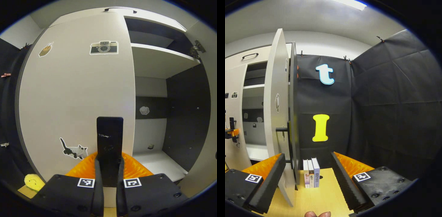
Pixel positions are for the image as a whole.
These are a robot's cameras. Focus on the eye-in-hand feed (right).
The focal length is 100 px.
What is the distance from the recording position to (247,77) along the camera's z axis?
228mm

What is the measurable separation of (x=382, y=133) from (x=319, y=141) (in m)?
0.289

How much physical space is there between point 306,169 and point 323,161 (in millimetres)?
253

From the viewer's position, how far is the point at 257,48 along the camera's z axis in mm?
158

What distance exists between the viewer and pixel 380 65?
32.4 cm

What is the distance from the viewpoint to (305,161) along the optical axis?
10.47 inches

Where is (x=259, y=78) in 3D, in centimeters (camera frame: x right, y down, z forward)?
(-26.7, -13.4, 26.7)

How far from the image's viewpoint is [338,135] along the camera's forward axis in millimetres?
474

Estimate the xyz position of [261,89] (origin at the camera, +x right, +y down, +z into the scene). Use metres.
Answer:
(-0.181, -0.060, 0.192)

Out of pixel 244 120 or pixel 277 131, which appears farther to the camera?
pixel 244 120

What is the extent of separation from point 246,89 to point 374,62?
1.556ft

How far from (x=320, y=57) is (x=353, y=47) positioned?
0.379 meters

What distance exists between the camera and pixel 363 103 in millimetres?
437

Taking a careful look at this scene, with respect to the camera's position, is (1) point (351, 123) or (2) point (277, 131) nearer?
(2) point (277, 131)

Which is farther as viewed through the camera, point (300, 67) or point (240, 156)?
point (300, 67)

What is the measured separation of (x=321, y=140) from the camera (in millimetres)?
439

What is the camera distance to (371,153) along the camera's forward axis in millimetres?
355
